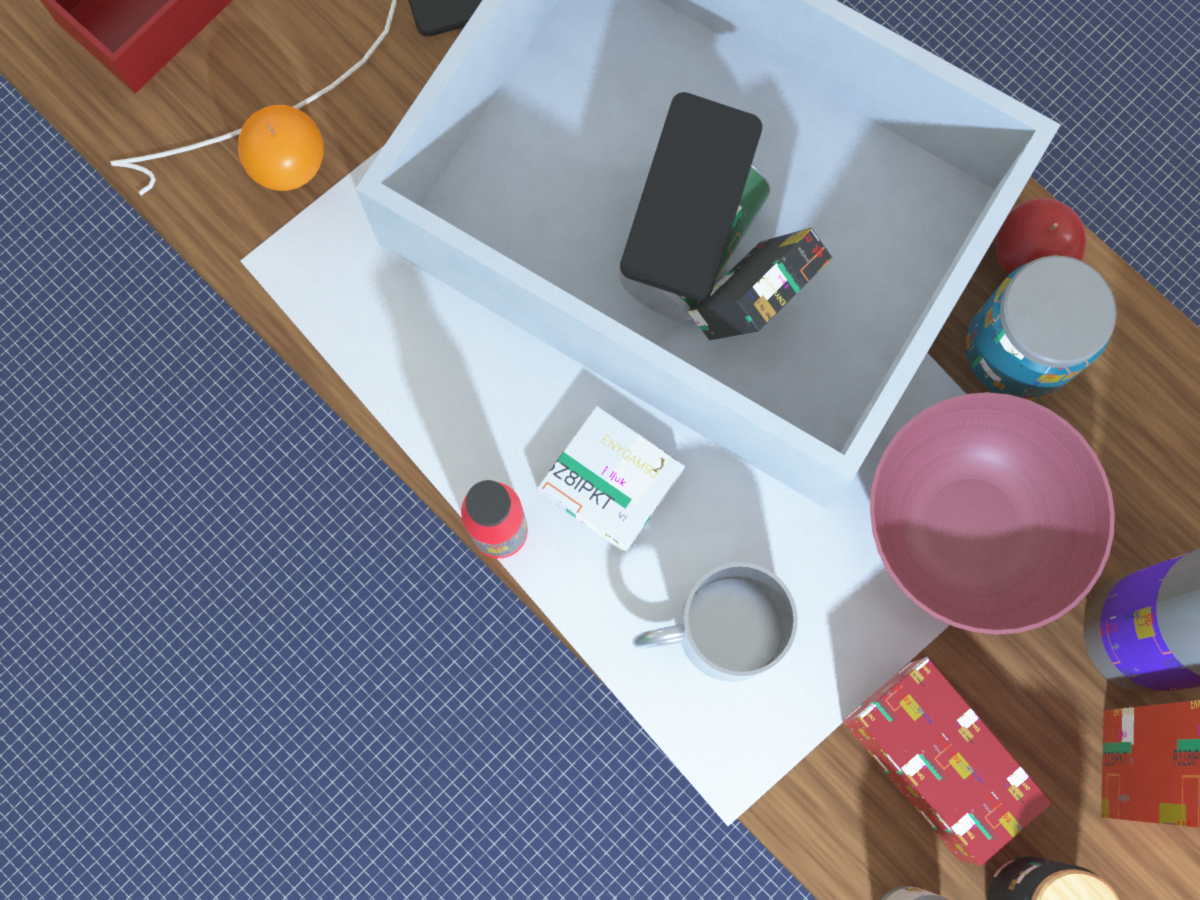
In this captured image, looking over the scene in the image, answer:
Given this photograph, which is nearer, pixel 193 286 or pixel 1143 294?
pixel 1143 294

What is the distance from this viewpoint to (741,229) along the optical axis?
1.174 meters

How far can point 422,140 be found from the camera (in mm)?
1139

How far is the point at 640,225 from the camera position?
3.738ft

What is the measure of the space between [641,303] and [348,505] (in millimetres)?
879

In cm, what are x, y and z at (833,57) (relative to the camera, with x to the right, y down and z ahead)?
(17.5, -29.5, 118.4)

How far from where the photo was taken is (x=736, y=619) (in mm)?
1162

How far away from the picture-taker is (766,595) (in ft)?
3.824

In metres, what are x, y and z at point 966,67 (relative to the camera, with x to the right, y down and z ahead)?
(0.492, -0.513, 2.114)

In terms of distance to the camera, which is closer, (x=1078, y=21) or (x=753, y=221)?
(x=753, y=221)

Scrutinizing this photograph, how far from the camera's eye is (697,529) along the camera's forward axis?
1.179 meters

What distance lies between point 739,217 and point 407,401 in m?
0.286

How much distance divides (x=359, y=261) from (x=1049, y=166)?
119.0cm

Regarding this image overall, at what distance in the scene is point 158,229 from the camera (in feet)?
4.023

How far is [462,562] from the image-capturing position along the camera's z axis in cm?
198.2

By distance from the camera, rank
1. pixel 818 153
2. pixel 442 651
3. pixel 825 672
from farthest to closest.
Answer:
pixel 442 651, pixel 818 153, pixel 825 672

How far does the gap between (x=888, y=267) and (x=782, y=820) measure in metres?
0.426
